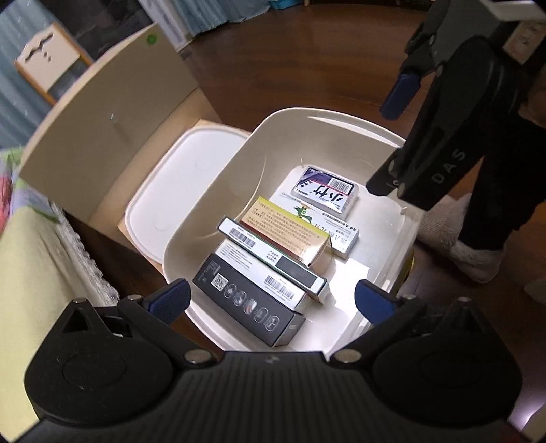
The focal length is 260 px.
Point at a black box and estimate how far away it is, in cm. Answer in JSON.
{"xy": [264, 316], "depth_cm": 26.0}
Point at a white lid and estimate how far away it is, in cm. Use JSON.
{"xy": [194, 162], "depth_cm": 55.2}
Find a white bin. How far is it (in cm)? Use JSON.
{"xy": [349, 147], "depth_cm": 35.5}
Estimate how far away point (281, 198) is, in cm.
38.5
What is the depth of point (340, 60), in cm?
133.6
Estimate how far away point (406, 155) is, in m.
0.13
